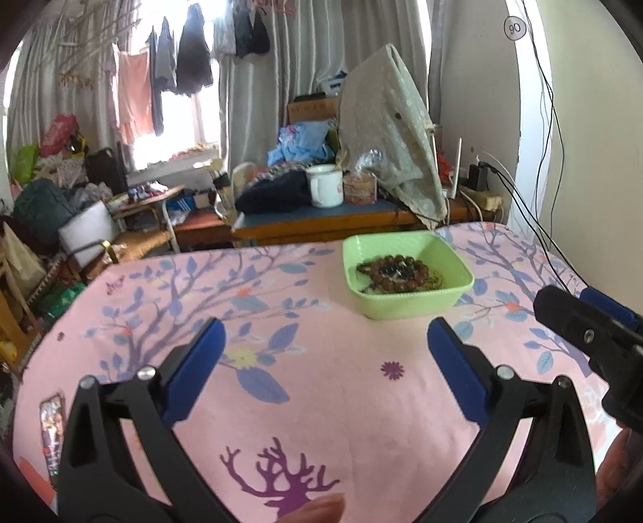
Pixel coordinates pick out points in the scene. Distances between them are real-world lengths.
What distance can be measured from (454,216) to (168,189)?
6.084 feet

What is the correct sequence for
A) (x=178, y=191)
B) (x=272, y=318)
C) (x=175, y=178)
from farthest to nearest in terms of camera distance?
(x=175, y=178)
(x=178, y=191)
(x=272, y=318)

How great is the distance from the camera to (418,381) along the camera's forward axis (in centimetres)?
22.6

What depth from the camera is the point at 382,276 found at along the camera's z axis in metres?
0.356

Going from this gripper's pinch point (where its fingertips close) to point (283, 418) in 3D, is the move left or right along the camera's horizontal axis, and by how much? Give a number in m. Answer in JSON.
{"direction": "left", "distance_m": 0.042}

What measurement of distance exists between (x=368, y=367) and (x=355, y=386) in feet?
0.093

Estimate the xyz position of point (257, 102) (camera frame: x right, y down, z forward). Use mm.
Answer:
(-447, -1000, 1369)

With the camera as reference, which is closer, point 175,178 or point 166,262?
point 166,262

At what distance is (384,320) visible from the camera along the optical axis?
0.313 m

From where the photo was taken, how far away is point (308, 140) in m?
1.020

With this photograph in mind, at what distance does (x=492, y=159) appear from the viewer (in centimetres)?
49.5

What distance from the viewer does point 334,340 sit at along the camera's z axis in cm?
29.1

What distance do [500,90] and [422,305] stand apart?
59.2 centimetres

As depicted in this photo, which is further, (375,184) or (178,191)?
(178,191)

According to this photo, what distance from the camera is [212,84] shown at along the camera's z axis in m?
1.339

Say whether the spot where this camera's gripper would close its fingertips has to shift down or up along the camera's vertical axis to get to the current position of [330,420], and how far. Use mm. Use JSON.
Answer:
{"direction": "down", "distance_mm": 125}

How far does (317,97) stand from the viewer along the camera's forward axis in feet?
4.310

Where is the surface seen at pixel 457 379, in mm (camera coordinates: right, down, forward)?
(50, 47, 75)

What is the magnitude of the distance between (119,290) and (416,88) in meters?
0.795

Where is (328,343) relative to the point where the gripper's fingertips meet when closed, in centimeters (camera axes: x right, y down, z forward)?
(0.3, 7.4, 15.7)

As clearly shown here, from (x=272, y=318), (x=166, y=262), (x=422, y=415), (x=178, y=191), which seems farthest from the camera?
(x=178, y=191)

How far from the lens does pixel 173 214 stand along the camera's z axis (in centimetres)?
168.7

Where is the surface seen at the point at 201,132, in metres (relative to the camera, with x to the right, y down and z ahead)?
(-1.011, -0.986, 1.661)

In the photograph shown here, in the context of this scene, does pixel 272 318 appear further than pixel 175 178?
No

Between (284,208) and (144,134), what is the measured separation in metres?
1.541

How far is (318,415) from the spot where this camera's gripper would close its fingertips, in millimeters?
144

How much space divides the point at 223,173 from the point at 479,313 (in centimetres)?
130.2
